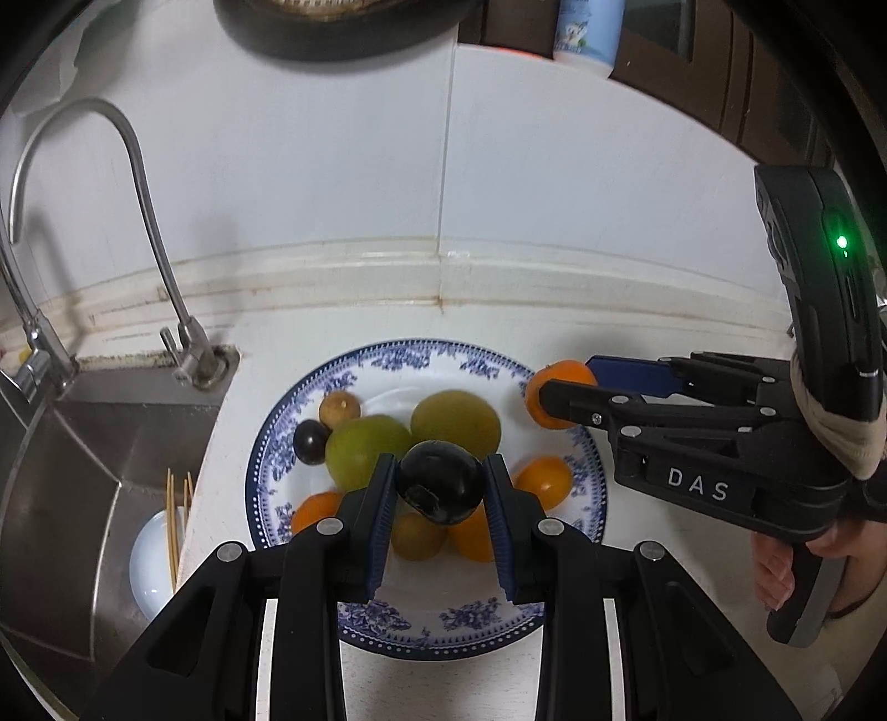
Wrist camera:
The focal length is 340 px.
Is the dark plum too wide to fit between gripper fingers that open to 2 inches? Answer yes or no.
No.
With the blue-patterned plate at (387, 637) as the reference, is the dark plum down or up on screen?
up
